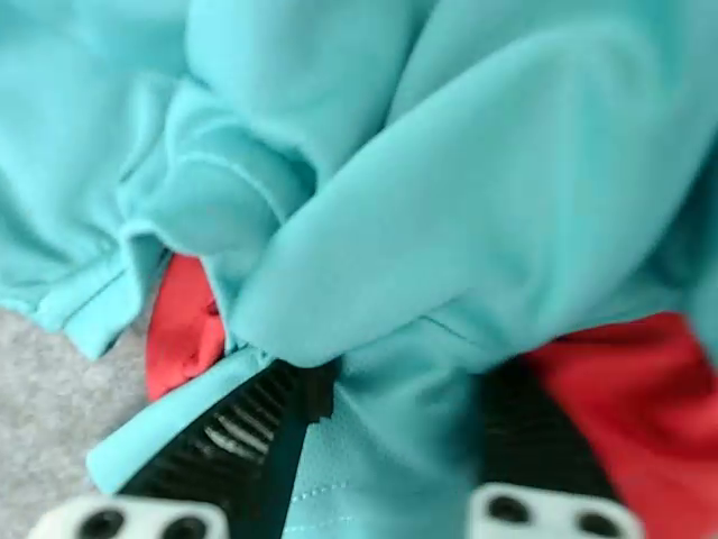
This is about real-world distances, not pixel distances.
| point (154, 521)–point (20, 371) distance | 2.6 in |
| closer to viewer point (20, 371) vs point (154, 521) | point (154, 521) |
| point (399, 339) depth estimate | 4.3 in |
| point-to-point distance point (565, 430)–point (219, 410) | 2.5 in |
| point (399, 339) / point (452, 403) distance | 0.7 in |
